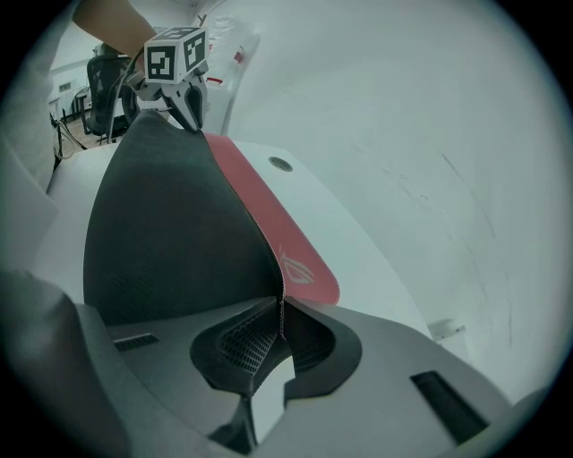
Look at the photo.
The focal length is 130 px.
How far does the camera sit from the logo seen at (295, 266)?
15.6 cm.
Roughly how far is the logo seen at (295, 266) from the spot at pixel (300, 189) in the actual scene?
19.0 cm.
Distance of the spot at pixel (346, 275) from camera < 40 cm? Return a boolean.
True
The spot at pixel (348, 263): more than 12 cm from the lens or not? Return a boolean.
True
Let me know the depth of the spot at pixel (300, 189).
29.0 cm.
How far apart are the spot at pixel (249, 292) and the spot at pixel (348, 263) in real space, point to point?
17.2 cm.
